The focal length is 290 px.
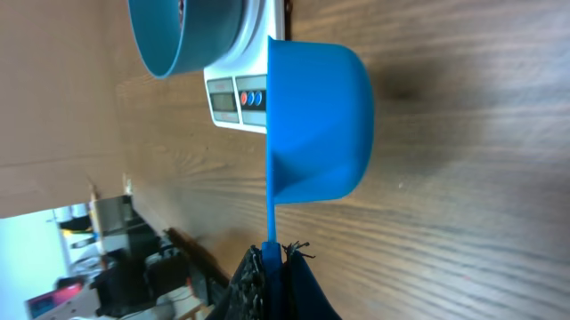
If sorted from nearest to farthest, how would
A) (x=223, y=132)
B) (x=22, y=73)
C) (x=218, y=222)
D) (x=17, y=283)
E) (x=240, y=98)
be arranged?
(x=240, y=98), (x=223, y=132), (x=218, y=222), (x=22, y=73), (x=17, y=283)

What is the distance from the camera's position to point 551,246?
15.4 cm

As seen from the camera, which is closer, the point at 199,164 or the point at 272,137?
the point at 272,137

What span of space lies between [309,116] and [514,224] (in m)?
0.15

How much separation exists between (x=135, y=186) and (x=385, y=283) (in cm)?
87.1

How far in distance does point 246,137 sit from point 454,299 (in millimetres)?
270

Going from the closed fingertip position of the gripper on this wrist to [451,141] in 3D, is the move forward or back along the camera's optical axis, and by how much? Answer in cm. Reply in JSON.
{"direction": "forward", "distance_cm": 8.9}

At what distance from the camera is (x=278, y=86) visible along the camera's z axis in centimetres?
10.7

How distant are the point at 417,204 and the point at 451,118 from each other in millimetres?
65

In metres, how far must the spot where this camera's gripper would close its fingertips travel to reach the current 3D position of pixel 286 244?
0.25

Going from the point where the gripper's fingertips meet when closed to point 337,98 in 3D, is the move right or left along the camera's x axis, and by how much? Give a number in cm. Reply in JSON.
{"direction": "right", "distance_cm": 2.1}

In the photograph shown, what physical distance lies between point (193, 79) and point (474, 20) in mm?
396

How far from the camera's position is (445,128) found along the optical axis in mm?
185

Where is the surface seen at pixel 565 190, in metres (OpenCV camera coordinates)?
(0.144, 0.016, 0.146)

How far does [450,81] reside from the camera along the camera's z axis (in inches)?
7.04

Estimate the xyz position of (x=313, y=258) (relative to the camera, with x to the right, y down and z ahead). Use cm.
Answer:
(3.2, 10.6, 30.5)

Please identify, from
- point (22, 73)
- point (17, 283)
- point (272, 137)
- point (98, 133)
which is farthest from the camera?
point (17, 283)

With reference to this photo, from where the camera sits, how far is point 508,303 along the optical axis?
0.17 m

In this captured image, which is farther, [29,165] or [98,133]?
[98,133]

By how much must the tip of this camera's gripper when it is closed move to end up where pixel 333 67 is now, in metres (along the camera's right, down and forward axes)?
(0.020, -0.071, 0.019)

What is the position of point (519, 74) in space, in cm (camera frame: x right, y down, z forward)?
(12.7, -4.5, 15.3)

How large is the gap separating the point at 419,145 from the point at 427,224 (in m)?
0.06

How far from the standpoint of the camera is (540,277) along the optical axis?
0.16 meters

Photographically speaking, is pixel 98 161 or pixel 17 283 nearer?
pixel 98 161

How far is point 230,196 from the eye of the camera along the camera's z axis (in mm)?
429

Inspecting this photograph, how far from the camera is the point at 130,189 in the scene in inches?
38.77

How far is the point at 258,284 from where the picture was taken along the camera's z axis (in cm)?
6.7
